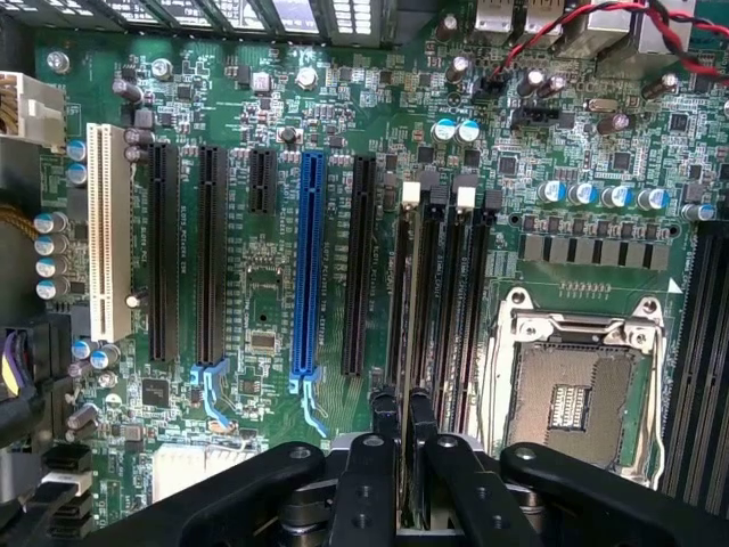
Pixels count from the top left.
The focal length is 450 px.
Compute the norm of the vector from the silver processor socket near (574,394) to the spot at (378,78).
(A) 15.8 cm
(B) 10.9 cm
(A)
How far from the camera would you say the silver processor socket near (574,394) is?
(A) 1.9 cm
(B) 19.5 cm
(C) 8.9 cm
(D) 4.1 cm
(B)
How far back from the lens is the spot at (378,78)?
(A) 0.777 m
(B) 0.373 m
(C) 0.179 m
(C)
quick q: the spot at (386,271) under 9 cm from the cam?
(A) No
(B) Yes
(A)
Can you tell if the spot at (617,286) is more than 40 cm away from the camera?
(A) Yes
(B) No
(B)
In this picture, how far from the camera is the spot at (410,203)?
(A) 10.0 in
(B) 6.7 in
(B)
